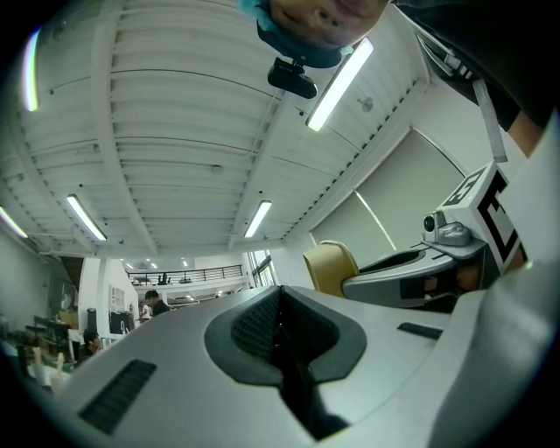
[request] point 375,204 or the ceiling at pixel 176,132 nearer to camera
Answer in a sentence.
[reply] The ceiling at pixel 176,132 is closer to the camera.
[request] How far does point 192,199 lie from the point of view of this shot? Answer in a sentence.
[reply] It's roughly 8.3 feet from the lens.
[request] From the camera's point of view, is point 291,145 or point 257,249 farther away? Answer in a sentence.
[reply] That's point 257,249.
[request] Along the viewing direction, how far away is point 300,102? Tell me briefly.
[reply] 4.8 feet.
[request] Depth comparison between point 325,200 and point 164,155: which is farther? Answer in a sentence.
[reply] The more distant is point 325,200.
